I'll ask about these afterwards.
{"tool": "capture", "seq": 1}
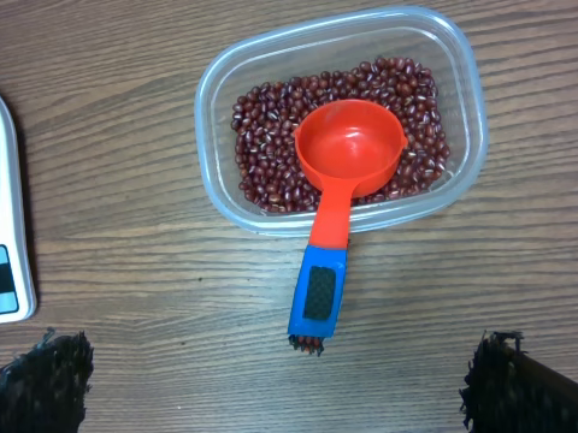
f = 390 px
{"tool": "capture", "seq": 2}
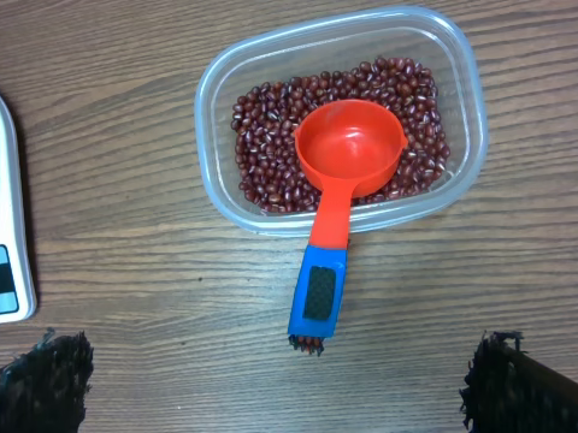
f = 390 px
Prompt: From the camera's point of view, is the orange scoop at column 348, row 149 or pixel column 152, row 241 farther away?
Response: pixel column 152, row 241

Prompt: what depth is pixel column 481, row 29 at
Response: 27.7 cm

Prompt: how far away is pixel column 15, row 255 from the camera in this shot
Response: 30.4 cm

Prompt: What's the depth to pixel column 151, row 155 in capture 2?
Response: 31.2 cm

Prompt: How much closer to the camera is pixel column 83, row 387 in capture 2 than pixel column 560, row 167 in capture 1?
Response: 17.1 cm

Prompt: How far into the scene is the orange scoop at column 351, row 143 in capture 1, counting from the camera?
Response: 25.8 cm

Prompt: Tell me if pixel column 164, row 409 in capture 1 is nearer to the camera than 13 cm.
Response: nope

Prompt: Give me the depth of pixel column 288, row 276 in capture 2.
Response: 28.9 cm

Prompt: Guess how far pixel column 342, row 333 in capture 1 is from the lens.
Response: 28.1 cm

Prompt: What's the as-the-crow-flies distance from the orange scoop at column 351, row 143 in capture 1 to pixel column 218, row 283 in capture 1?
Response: 14.2 cm

